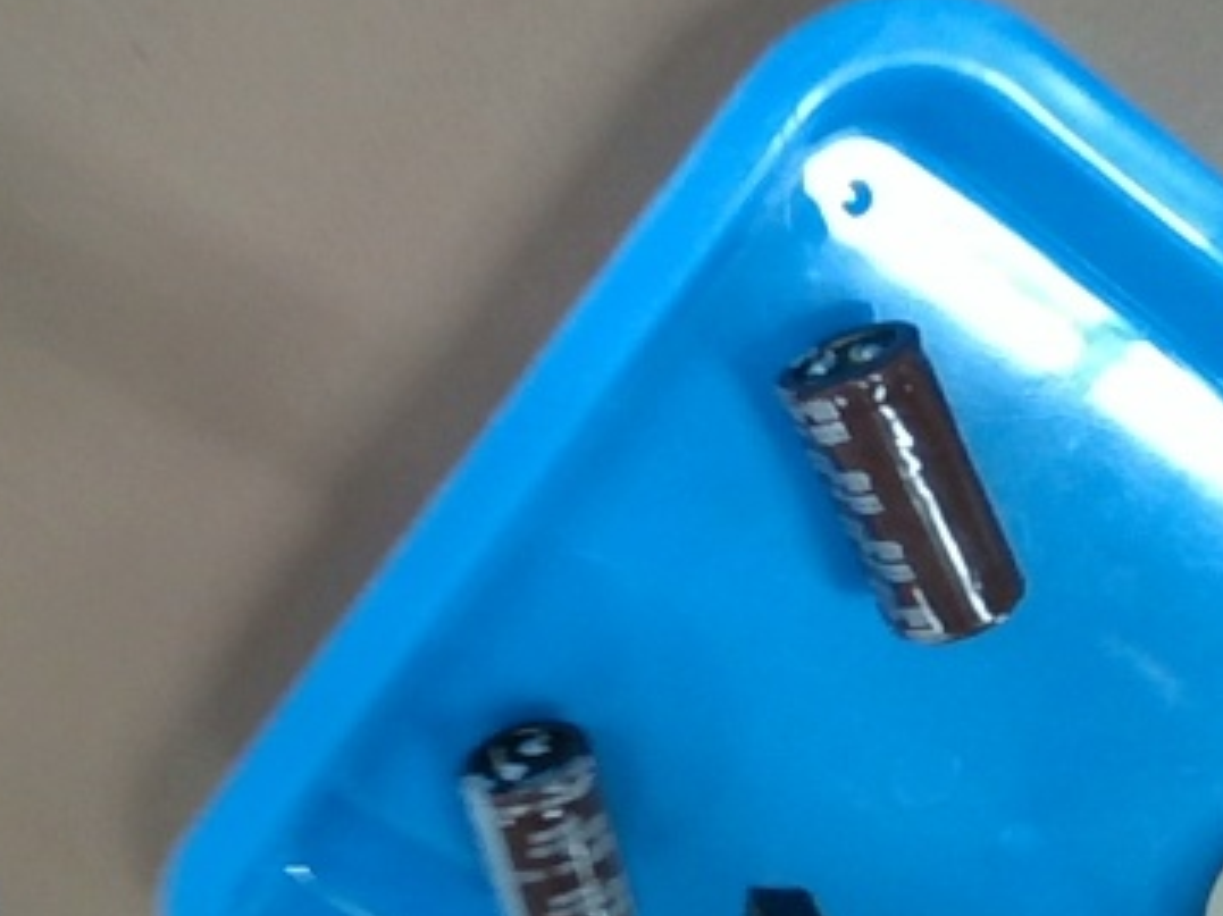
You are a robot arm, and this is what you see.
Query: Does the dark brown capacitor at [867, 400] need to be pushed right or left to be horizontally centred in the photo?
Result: left
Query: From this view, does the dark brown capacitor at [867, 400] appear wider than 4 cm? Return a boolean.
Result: false
